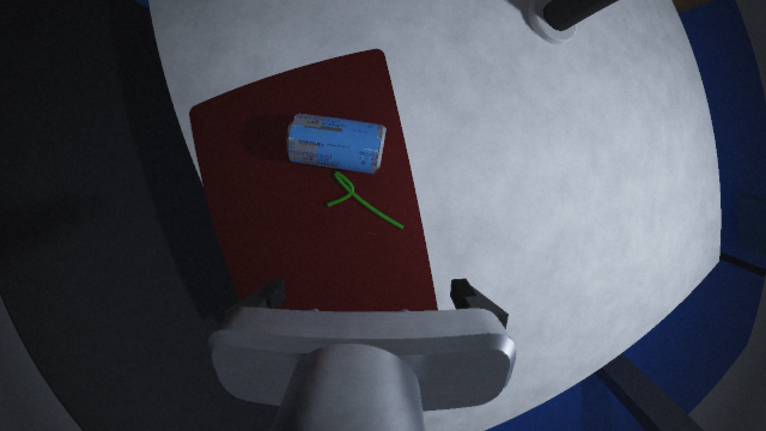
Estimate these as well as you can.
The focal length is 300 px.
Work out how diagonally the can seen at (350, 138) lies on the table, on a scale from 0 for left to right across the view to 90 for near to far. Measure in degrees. about 10 deg
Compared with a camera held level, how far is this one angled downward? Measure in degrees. about 79 deg
